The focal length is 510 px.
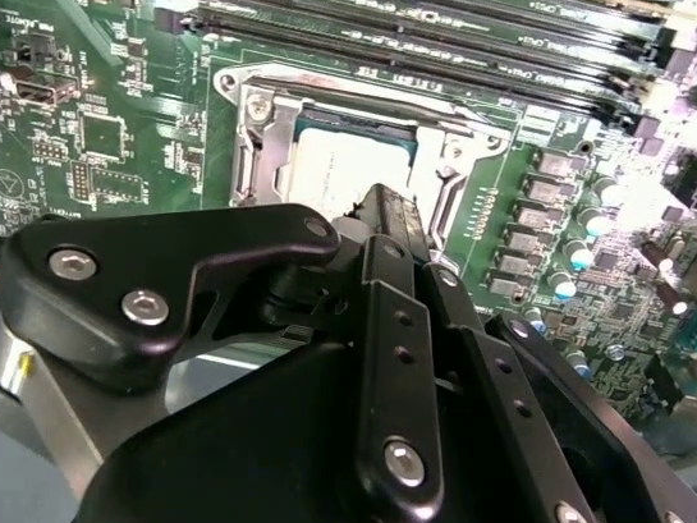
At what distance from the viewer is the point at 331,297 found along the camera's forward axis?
112 millimetres

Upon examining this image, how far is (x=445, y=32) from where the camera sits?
0.158 meters

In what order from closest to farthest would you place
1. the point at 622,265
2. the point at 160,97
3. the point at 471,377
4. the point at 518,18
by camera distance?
the point at 471,377 → the point at 518,18 → the point at 160,97 → the point at 622,265

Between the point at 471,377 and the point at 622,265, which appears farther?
the point at 622,265

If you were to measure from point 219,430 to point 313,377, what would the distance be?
0.020m

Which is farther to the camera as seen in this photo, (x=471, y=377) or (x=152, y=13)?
(x=152, y=13)

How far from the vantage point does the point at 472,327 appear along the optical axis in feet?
0.368

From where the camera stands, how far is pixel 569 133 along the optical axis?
0.174 meters

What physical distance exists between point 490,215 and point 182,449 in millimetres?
155

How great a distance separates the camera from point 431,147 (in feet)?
0.570

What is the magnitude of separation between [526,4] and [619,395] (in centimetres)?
17.7

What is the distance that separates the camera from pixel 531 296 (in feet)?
0.686

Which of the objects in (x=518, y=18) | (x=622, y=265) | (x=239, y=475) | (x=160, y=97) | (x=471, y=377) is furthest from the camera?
(x=622, y=265)

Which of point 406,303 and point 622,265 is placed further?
point 622,265

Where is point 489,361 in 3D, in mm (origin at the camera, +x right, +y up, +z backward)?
(26, -19, -96)

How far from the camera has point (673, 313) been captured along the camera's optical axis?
0.209m

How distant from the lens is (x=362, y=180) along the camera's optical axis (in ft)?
0.593

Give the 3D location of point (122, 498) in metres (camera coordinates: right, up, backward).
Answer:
(-0.024, -0.025, -0.055)

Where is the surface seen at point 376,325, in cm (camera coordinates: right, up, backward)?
(0.5, -1.1, -8.9)

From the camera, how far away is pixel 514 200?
188mm

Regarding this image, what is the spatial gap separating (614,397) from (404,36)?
18.7 centimetres

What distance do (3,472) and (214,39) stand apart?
162 millimetres

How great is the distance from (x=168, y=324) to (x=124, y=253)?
1.6 centimetres
